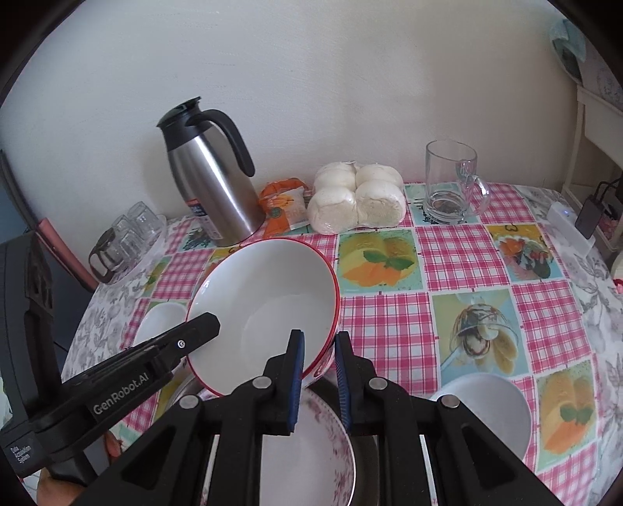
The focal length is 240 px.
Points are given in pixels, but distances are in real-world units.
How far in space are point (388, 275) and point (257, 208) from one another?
275 millimetres

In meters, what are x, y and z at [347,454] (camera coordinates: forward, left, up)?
(0.144, -0.024, -0.138)

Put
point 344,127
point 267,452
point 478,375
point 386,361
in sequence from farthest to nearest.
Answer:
point 344,127, point 386,361, point 267,452, point 478,375

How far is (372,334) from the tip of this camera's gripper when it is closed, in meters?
0.15

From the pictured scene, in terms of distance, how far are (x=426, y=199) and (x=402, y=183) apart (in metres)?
0.05

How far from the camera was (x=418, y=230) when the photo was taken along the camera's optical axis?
34.5 cm

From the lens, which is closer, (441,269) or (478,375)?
(478,375)

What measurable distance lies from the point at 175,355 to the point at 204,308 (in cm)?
4.6

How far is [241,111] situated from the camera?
37.7 cm

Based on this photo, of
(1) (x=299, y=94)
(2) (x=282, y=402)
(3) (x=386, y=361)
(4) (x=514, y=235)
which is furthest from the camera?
(1) (x=299, y=94)

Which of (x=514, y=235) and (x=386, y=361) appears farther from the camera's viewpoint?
(x=514, y=235)

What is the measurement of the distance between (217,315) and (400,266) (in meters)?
0.24

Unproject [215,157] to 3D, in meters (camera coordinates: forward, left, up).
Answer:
(0.329, 0.163, 0.189)

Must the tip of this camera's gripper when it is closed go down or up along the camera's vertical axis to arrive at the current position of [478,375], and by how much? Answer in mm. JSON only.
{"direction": "down", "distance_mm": 48}

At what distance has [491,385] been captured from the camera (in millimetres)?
148

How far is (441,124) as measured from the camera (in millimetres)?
345

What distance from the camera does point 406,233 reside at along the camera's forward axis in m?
0.34

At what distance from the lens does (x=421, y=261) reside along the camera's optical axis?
0.992 feet

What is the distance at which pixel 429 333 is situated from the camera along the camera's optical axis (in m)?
0.24

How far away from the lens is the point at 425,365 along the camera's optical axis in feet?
0.73

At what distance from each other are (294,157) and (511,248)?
436 mm

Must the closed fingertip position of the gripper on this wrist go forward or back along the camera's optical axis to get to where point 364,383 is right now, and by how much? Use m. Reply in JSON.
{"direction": "back", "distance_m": 0.050}

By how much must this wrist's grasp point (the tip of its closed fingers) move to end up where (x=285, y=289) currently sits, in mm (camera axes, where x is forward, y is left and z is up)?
(53, 25, 25)

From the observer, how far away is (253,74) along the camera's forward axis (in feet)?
1.04

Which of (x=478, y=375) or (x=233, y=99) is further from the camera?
(x=233, y=99)

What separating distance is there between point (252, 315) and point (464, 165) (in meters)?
0.31

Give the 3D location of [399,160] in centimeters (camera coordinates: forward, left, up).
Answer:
(42.3, -16.7, 23.1)
